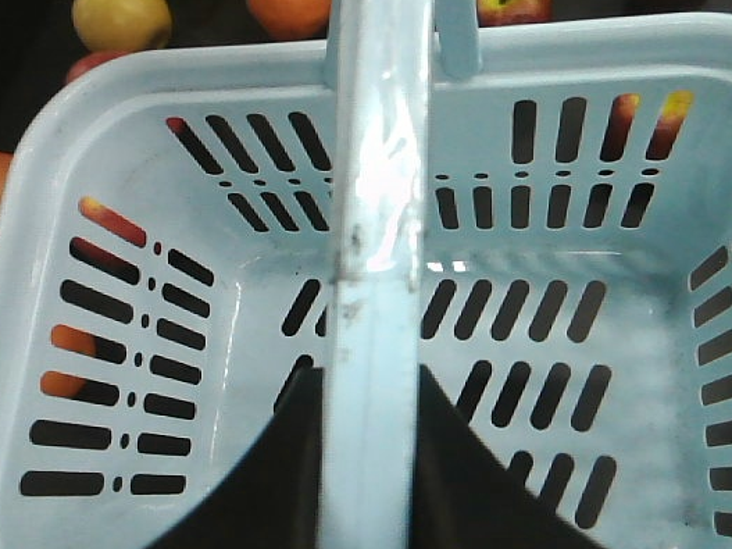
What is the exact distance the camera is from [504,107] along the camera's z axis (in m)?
0.238

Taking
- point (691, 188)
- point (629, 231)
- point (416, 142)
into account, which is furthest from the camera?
point (629, 231)

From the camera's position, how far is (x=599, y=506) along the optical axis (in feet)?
1.017

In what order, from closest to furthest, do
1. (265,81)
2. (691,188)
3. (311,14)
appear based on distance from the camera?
(265,81), (691,188), (311,14)

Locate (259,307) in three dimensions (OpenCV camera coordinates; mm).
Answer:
(-58, 18, 370)

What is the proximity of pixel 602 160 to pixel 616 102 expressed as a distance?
0.032m

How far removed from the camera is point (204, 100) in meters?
0.251

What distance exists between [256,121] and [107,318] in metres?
0.100

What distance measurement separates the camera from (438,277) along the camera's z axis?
360 mm

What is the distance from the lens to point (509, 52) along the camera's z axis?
221mm

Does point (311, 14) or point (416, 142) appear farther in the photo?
point (311, 14)

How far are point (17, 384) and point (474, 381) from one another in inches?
7.87

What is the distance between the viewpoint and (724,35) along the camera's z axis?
0.207m

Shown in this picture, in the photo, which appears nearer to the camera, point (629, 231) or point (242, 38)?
point (629, 231)

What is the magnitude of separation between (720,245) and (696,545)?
122 millimetres

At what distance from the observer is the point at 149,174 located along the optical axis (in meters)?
0.284

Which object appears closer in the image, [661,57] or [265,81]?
[661,57]

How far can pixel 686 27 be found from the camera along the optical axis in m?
0.208

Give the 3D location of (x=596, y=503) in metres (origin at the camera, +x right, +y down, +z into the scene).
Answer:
(0.101, 0.101, 0.311)

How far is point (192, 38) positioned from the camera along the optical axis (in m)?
0.640

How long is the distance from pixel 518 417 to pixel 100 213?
0.207 metres

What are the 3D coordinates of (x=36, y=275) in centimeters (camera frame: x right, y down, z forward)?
(-11.6, 0.0, 24.4)

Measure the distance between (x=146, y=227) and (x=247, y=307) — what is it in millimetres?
87
